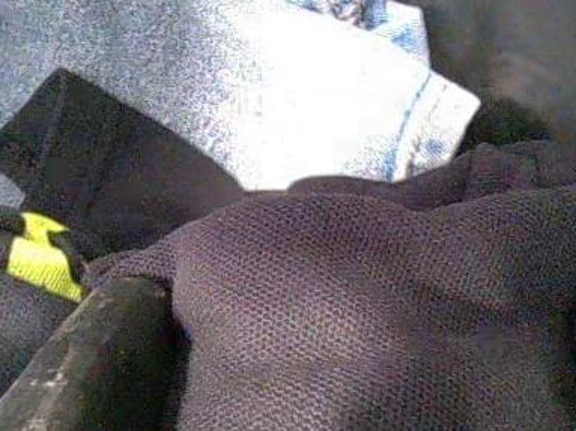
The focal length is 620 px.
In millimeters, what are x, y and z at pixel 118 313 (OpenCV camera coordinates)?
(-24, 14, 85)

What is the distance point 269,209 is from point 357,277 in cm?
1.6

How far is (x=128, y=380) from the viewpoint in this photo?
7.8 cm

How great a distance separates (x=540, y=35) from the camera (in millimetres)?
150

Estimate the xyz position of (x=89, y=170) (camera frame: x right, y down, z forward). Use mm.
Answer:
(-59, -13, 186)

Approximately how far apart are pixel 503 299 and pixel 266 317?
0.036 meters

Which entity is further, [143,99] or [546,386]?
[143,99]

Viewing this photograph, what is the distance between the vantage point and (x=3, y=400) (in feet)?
0.221

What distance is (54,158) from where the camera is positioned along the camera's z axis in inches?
7.19

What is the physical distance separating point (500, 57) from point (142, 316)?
0.122 metres

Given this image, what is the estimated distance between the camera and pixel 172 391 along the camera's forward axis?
0.085 metres

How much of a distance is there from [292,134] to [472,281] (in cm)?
10.6

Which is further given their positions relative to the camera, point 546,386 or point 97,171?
point 97,171

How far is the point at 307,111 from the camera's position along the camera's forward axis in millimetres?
185

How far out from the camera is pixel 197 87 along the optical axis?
197 millimetres

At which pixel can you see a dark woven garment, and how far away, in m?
[385, 344], 0.076 m

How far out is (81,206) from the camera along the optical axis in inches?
7.13
